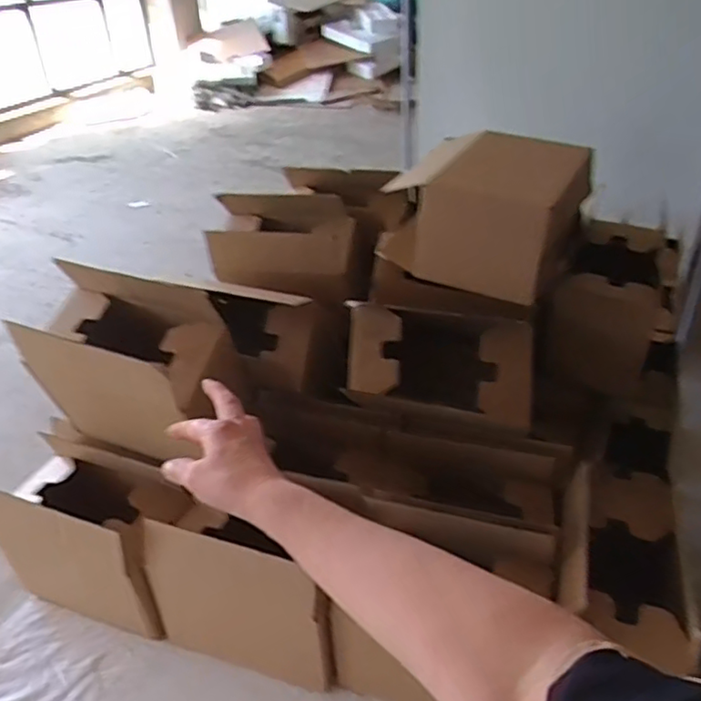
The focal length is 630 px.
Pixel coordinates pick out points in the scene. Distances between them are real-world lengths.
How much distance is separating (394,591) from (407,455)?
501 mm

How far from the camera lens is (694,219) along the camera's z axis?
5.676ft

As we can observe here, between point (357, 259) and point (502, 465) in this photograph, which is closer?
point (502, 465)

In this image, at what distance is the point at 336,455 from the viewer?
88.5cm

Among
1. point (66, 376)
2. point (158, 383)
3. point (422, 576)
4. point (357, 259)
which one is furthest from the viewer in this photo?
point (357, 259)

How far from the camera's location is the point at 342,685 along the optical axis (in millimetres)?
779

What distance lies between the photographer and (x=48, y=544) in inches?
31.12

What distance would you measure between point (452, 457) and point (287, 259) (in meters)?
0.388

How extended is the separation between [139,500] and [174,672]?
223mm

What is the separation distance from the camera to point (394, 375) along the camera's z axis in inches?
31.41

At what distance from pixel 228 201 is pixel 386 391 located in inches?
19.27

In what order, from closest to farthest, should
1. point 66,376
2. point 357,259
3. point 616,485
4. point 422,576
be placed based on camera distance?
point 422,576
point 66,376
point 616,485
point 357,259

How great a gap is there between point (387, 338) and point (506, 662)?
519 mm

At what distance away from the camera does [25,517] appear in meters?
0.778

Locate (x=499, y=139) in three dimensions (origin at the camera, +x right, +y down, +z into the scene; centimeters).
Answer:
(21.3, -30.2, 89.9)

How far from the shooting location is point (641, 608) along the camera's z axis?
0.677 m

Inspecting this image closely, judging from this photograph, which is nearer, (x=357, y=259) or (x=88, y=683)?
(x=88, y=683)

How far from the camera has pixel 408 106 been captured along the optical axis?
2056 millimetres

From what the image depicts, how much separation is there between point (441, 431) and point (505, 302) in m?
0.187

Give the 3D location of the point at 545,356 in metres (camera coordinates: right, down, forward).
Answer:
(0.279, 0.008, 0.897)

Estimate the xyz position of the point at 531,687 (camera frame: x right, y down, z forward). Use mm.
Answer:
(93, 174, 323)

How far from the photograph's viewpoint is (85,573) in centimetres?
80.0

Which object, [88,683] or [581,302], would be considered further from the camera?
[581,302]
